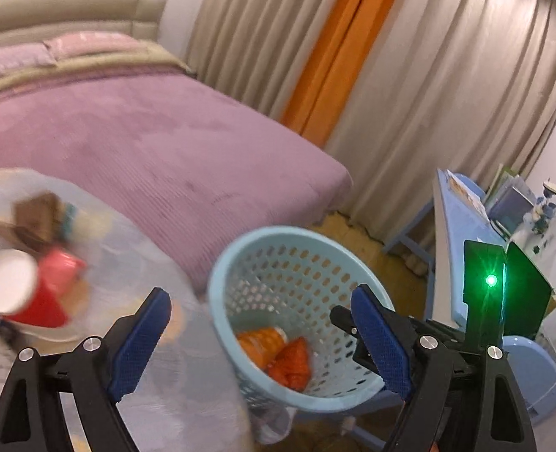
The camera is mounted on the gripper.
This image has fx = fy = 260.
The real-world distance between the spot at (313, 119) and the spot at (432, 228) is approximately 1.12 m.
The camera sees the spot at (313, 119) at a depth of 1.73 m.
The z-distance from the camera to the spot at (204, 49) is 1.96 m.
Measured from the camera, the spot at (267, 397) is 0.20 m away.
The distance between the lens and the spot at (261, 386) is 0.20 m.
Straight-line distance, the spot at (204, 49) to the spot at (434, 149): 2.11 m.
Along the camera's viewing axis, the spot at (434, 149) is 1.37 m out.
